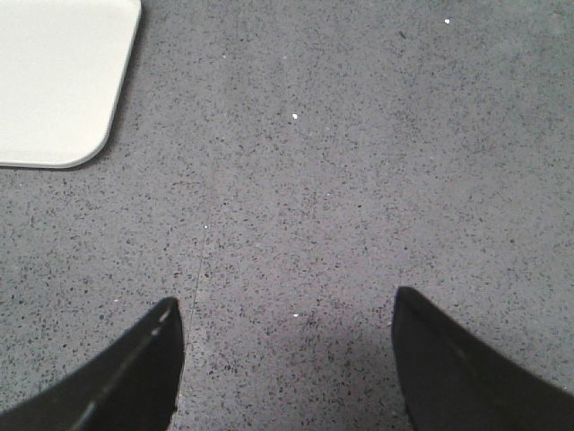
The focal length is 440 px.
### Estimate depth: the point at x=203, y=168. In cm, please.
36.6 cm

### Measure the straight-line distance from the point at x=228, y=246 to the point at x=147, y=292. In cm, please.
6.5 cm

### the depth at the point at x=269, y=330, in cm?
30.5 cm

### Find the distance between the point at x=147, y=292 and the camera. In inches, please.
12.4 in

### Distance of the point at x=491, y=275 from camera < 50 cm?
yes

